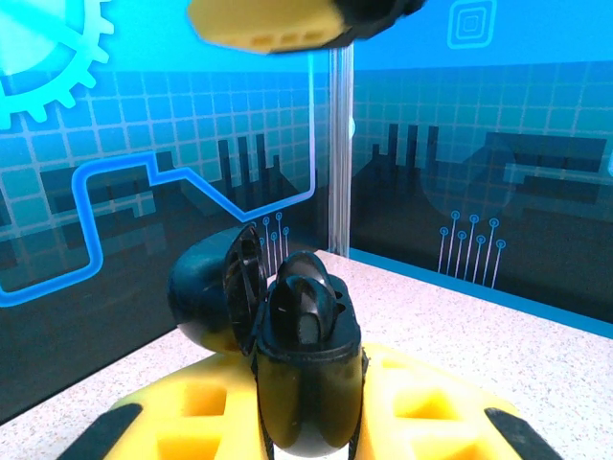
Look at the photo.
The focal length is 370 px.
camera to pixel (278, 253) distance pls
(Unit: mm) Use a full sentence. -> The scene depth at pixel (278, 253) is 800 millimeters.
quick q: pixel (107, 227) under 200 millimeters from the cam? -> No.
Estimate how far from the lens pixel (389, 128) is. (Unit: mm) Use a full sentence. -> Seen from the camera, pixel (389, 128) lies at a depth of 785 millimeters.
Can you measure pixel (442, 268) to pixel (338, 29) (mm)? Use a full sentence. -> The direct distance between pixel (442, 268) and pixel (338, 29) works out to 724 millimeters.
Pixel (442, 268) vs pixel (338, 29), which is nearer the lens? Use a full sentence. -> Between pixel (442, 268) and pixel (338, 29), the lens is nearest to pixel (338, 29).
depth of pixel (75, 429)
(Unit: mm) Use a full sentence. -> Along the camera's viewing axis, pixel (75, 429) is 444 millimeters out.
